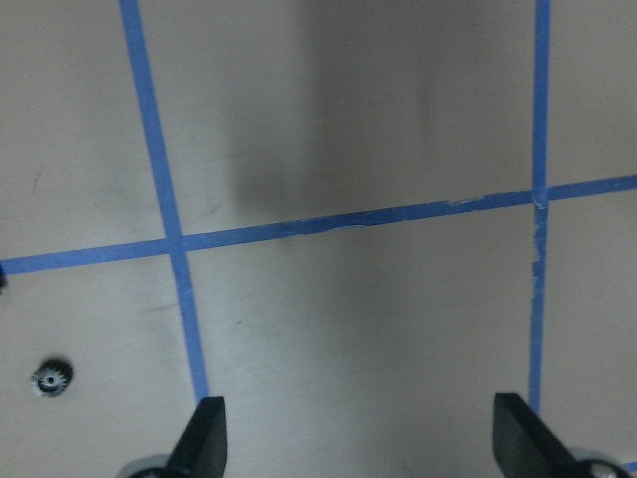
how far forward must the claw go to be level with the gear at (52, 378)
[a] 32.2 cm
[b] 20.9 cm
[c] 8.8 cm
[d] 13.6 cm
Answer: [d]
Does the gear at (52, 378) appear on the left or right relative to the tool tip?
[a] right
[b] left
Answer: [b]
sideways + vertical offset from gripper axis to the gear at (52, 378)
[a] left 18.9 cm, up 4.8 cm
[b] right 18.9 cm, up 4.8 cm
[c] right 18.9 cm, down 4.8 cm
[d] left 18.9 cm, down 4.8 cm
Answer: [d]
